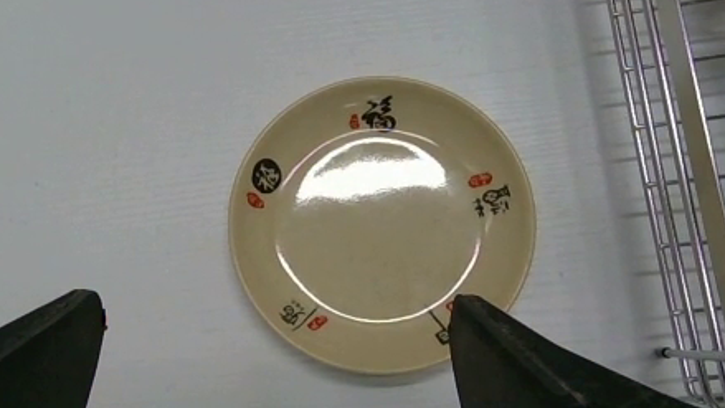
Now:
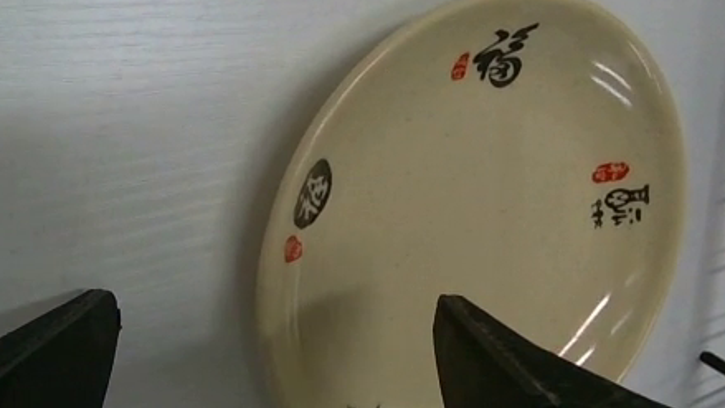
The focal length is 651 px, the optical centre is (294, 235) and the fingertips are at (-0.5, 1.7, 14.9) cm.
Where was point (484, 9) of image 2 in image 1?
[353, 87]
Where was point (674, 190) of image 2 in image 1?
[523, 187]
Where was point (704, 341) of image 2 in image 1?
[656, 337]
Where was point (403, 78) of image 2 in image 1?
[315, 124]
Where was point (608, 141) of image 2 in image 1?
[472, 161]
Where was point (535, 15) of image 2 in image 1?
[388, 90]
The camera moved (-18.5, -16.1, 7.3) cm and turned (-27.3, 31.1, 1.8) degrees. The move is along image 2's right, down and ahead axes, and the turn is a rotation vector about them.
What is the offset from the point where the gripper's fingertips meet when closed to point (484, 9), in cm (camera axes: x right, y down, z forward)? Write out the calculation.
In image 1: (353, 87)
Lens distortion: small
Without the rotation = (353, 87) rotated by (27.3, -31.1, -1.8) degrees = (-86, -370)
Shift in x = -86 - 484 = -570 px
Pixels from centre = -86 - 294 = -380 px
Depth = (focal length × move right - pixels from centre × move ahead) / shift = (651 × (-18.5) - (-380) × 7.3) / (-570) = (-12043.5 - (-2774)) / (-570) = -9269.5 / (-570) = 16.3 cm
Right of the camera = (x - centre x) × depth / focal length = (484 - 294) × 16.3 / 651 = 4.8 cm
Down from the camera = (y - centre y) × depth / focal length = (9 - 235) × 16.3 / 651 = -5.7 cm
Offset = (right, down, depth) - fingertips = (4.8, -5.7, 16.3) - (-0.5, 1.7, 14.9) = (5.3, -7.4, 1.4) cm
Would the fingertips close on that exact spot? no
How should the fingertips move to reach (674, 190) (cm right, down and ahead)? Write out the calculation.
In image 1: (523, 187)
Lens distortion: small
Without the rotation = (523, 187) rotated by (27.3, -31.1, -1.8) degrees = (151, -165)
Shift in x = 151 - 674 = -523 px
Pixels from centre = 151 - 294 = -143 px
Depth = (focal length × move right - pixels from centre × move ahead) / shift = (651 × (-18.5) - (-143) × 7.3) / (-523) = (-12043.5 - (-1043.9)) / (-523) = -10999.6 / (-523) = 21.0 cm
Right of the camera = (x - centre x) × depth / focal length = (674 - 294) × 21.0 / 651 = 12.3 cm
Down from the camera = (y - centre y) × depth / focal length = (190 - 235) × 21.0 / 651 = -1.5 cm
Offset = (right, down, depth) - fingertips = (12.3, -1.5, 21.0) - (-0.5, 1.7, 14.9) = (12.8, -3.2, 6.1) cm
Would the fingertips close on that exact spot? no
